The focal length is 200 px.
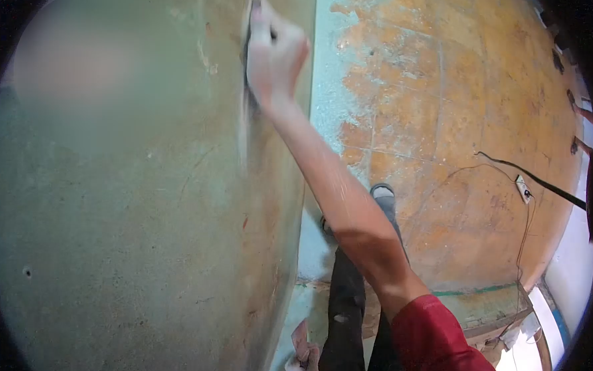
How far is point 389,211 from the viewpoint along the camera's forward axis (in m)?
0.804

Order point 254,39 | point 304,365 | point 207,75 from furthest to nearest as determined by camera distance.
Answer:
1. point 304,365
2. point 254,39
3. point 207,75

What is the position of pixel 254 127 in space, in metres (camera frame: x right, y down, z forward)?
(-0.054, -0.075, 0.255)

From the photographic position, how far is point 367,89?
0.752 metres

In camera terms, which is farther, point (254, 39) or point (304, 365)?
point (304, 365)

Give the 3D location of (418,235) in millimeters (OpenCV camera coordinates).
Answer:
(655, 256, 924)

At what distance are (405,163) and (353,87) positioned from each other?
1.326 ft

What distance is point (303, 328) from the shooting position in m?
0.294

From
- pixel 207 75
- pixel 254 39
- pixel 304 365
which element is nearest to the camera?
pixel 207 75

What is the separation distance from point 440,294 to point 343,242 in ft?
4.432

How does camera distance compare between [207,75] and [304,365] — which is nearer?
[207,75]

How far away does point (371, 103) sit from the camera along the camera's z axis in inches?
30.34

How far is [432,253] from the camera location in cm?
94.5

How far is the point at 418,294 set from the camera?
177 mm

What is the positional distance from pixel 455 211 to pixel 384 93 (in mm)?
724

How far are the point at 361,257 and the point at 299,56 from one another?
0.253m

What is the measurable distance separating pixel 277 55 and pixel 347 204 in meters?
0.181

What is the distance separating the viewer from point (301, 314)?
2.894ft

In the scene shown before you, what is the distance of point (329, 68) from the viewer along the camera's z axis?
2.431ft

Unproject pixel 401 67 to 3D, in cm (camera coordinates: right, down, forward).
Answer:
(45.0, -51.2, 68.5)

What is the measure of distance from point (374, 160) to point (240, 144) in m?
0.744

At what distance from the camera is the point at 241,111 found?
212 millimetres
